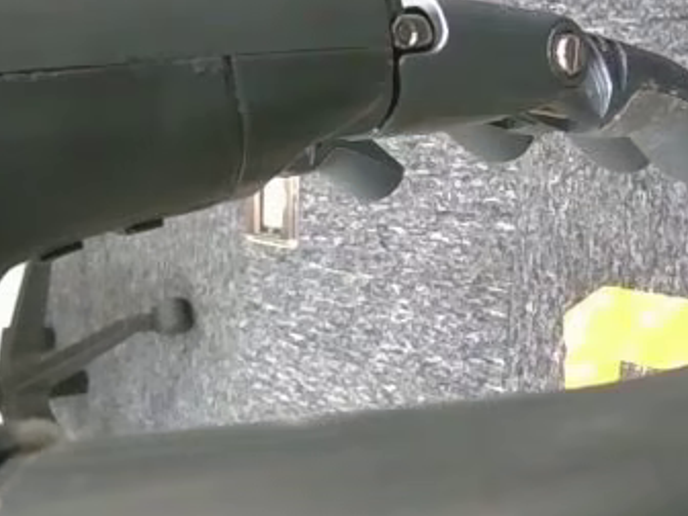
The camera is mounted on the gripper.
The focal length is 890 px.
The estimated depth of pixel [199, 342] from the camera is 1.117 m.
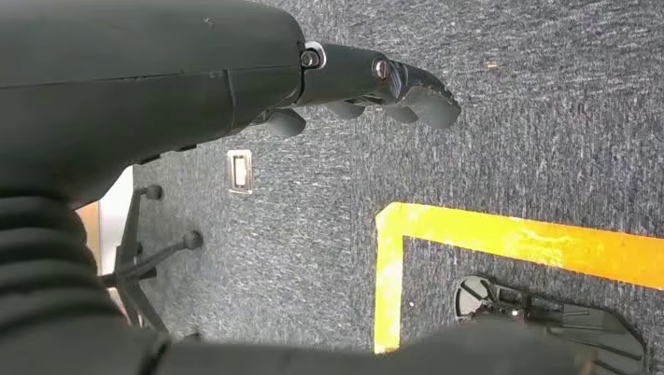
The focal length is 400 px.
The estimated depth of pixel [243, 157] from the camera is 0.945 m.
